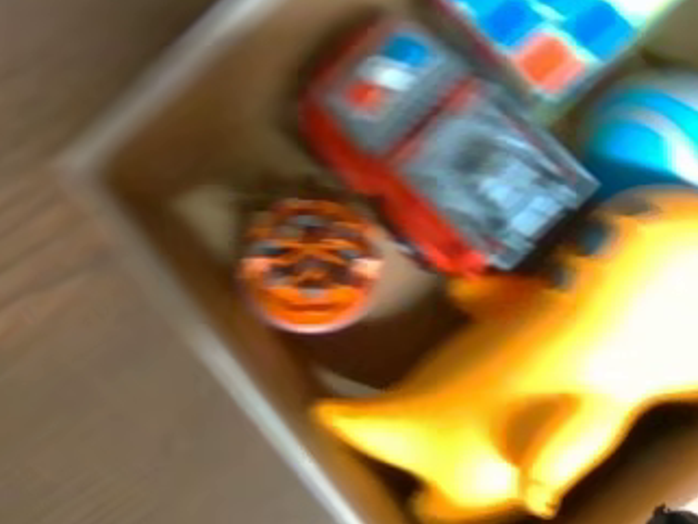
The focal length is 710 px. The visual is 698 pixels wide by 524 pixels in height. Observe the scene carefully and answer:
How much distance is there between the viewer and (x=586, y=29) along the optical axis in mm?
236

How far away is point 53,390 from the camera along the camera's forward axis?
11.94 inches

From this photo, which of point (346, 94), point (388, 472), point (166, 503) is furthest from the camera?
point (166, 503)

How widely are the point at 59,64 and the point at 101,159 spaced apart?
0.413ft

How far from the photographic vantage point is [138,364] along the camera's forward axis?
0.301 metres

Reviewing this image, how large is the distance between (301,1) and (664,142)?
0.125 m

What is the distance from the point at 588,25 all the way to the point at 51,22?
22.7 cm

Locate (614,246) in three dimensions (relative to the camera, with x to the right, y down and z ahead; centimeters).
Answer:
(7.7, -0.4, 21.2)

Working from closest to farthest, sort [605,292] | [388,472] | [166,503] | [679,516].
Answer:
[679,516]
[605,292]
[388,472]
[166,503]

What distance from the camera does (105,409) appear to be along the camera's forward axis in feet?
0.987

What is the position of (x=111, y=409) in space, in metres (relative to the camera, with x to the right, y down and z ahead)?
(-0.104, 0.065, 0.301)

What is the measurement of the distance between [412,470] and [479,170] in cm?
10.1

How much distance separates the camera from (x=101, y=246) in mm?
306

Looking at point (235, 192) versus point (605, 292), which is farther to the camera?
point (235, 192)

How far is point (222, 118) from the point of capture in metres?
0.270

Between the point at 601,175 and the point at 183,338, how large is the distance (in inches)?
6.95

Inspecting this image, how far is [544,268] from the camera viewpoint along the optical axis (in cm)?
23.6

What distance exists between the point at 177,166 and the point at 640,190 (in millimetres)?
168

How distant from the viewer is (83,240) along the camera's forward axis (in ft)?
1.005

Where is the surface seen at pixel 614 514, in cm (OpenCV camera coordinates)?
(7.9, 7.5, 21.2)

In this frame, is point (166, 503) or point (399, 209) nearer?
point (399, 209)

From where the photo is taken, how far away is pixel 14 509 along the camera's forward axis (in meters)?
0.301

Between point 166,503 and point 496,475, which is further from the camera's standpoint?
point 166,503
